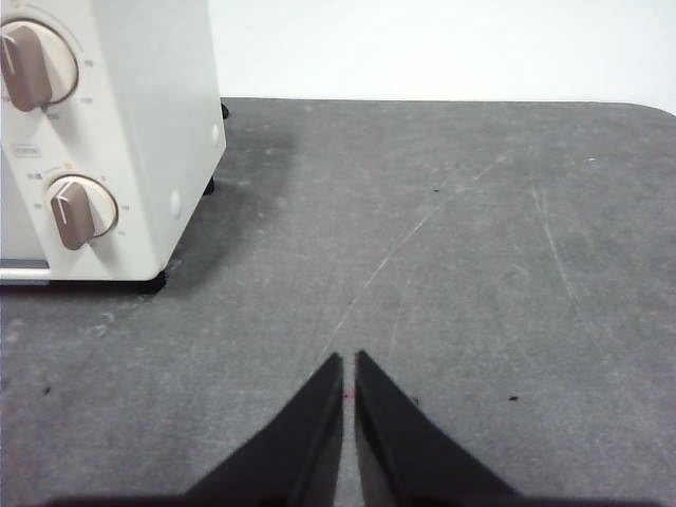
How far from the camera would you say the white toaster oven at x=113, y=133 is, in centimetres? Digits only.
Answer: 23.5
